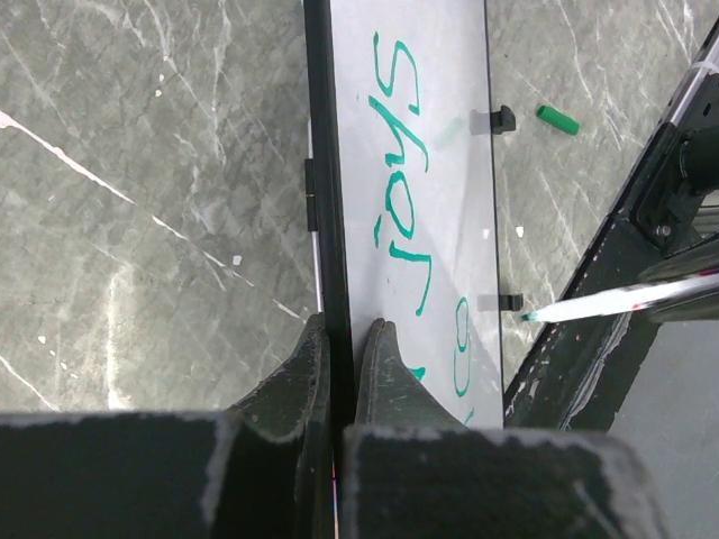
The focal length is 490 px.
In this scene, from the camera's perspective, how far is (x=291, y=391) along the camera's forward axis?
0.297 feet

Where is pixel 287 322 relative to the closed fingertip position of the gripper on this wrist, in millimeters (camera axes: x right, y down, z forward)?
(-52, 21, 208)

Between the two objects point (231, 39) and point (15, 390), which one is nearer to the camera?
point (15, 390)

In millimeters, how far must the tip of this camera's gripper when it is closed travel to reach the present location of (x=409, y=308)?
32

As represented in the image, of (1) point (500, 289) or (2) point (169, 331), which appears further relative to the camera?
(1) point (500, 289)

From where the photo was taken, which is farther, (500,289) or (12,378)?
(500,289)

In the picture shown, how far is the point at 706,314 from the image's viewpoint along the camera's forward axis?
179mm

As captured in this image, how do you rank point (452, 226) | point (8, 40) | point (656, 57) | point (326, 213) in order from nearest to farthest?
point (326, 213)
point (452, 226)
point (8, 40)
point (656, 57)

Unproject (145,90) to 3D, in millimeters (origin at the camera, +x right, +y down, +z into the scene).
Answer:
(-140, -117, 322)

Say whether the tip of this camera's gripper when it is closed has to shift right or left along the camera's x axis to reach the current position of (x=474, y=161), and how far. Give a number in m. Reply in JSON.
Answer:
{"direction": "right", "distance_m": 0.076}

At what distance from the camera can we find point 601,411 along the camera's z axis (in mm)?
459

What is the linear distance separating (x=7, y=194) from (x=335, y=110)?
0.271 metres

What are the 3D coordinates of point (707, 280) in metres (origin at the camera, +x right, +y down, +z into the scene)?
(0.133, 0.004, 0.178)

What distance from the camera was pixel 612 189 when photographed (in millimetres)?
463

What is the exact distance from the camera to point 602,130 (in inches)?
18.03

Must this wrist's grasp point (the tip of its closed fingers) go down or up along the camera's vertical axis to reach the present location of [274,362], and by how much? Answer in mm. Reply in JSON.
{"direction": "down", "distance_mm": 49}

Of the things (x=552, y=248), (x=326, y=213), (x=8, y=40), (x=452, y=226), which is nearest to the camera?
(x=326, y=213)

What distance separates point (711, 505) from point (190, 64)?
679 millimetres

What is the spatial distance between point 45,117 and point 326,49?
263 millimetres

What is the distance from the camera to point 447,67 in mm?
254

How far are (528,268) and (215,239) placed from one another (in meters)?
0.269

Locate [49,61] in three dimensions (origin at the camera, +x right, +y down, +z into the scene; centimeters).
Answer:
(-19.0, -12.8, 30.4)

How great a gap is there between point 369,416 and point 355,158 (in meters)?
0.077

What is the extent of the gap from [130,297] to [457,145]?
22.9 cm

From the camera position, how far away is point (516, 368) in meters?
0.430

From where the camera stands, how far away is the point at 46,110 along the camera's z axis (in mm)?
304

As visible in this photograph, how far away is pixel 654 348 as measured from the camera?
48.4 centimetres
